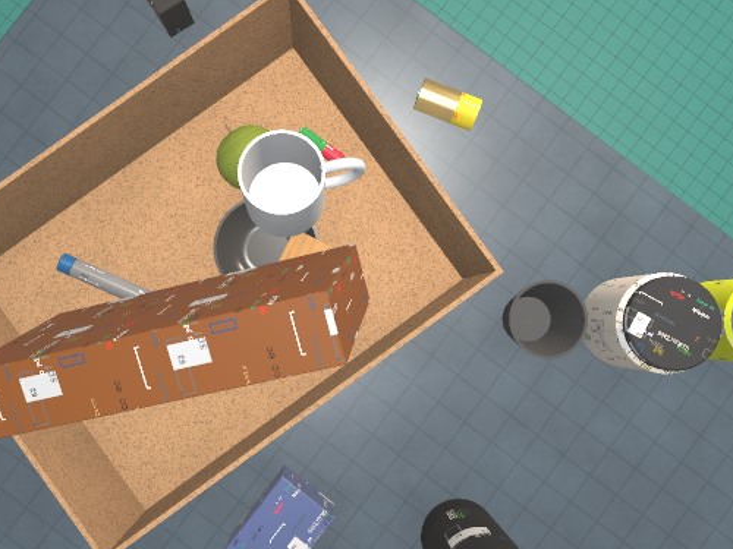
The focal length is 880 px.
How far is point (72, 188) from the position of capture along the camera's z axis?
82.5cm

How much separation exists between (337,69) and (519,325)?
0.317 metres

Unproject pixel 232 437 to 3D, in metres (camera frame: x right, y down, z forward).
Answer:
(-0.134, 0.162, 0.869)

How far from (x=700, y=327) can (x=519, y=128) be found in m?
0.271

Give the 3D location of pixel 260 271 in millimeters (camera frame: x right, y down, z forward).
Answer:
(-92, -3, 753)

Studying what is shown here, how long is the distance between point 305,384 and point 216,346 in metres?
0.282

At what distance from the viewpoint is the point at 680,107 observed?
1.663 metres

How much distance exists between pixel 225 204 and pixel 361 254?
14.6cm

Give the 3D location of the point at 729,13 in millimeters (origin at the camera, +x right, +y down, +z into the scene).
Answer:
(679, -489, 1677)

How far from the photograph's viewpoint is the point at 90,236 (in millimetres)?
871

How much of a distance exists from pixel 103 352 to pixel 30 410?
7.4cm

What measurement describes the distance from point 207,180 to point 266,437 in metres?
0.290

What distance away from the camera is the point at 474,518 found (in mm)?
793

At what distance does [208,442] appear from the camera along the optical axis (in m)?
0.868

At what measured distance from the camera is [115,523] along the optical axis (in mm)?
762

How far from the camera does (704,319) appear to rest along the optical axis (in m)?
0.768

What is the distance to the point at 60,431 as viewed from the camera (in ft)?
2.590

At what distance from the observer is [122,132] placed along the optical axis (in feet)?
2.551
